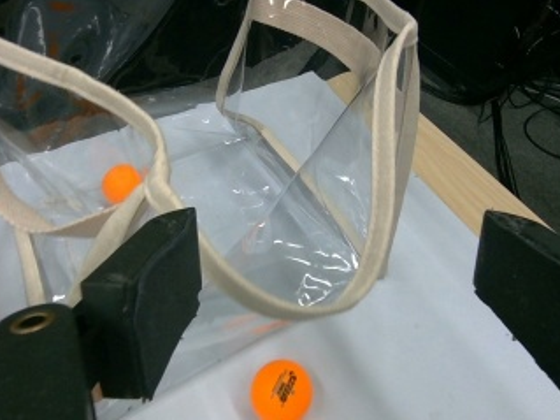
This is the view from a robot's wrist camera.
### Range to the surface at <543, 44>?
58.9 in.

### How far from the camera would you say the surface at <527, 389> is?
10.6 in.

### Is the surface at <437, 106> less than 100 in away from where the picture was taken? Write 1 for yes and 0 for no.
1

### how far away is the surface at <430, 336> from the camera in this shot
11.5 in.

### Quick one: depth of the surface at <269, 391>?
9.2 in.

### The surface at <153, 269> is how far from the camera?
2.8 in.

